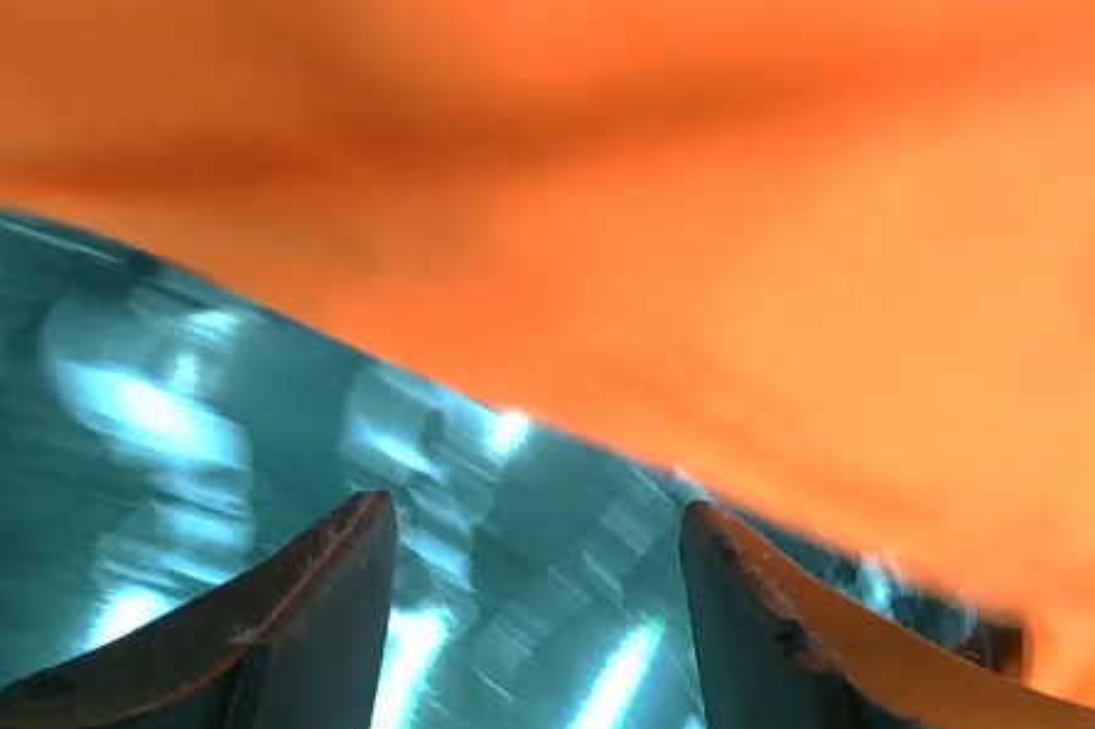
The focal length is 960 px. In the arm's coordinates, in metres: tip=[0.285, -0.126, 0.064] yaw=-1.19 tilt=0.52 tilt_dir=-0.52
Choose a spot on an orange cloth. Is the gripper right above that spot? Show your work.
Orange cloth: at (855, 160)
Where the gripper would land: (429, 366)
Error right in the picture ≈ 0.096 m
Error up in the picture ≈ 0.032 m
Picture right, in the arm's axes = (cos(yaw), sin(yaw)) = (cos(-1.19), sin(-1.19)) = (0.372, -0.928)
Picture up, in the arm's axes = (-sin(yaw), cos(yaw)) = (0.928, 0.372)
Move = error right × picture right + error up × picture up = 0.096 × (0.372, -0.928) + 0.032 × (0.928, 0.372) = (0.065, -0.077) m
Target = tip + move = (0.285, -0.126) + (0.065, -0.077) = (0.350, -0.203) m
Distance to move = √(0.065² + (-0.077)²) = 0.101 m
Lined up (within 0.02 m)? 0.101 ≥ 0.02, so no
